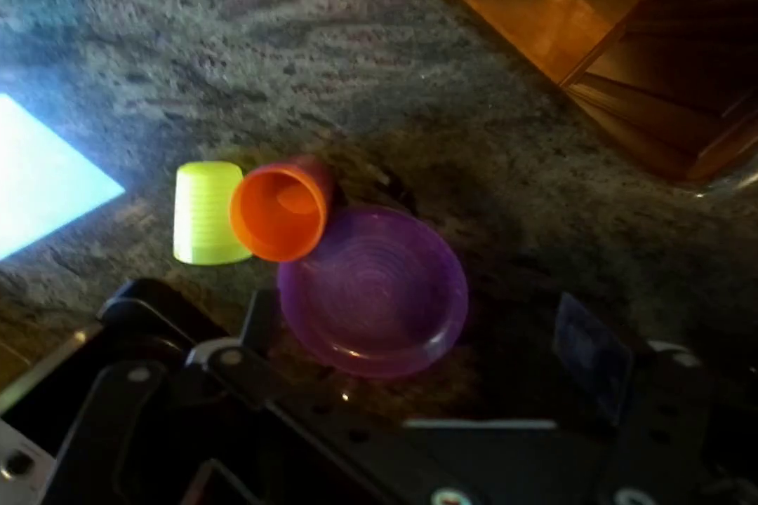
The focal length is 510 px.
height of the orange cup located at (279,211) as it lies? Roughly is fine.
It stands 9 cm high.
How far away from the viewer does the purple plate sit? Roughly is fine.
That's 52 cm.
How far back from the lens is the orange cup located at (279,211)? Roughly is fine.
Depth: 48 cm.
